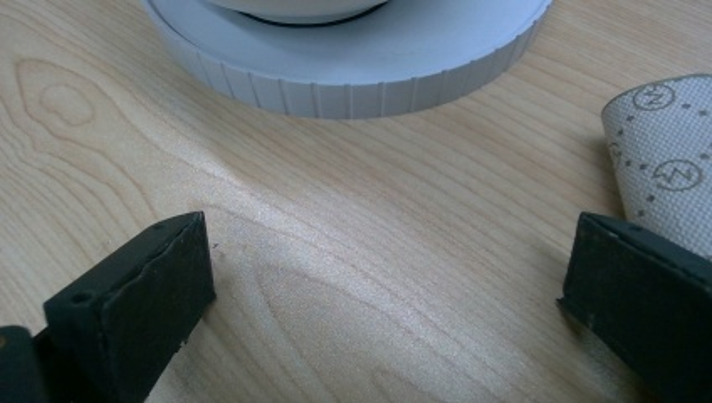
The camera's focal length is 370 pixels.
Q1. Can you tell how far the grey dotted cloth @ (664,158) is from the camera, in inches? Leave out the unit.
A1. 3.5

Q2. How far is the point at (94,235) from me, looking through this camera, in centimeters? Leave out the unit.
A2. 10.2

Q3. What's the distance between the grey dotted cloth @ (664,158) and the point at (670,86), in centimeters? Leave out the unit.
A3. 2.3

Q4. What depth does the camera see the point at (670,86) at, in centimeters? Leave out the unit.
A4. 9.6

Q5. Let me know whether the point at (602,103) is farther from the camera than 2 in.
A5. Yes

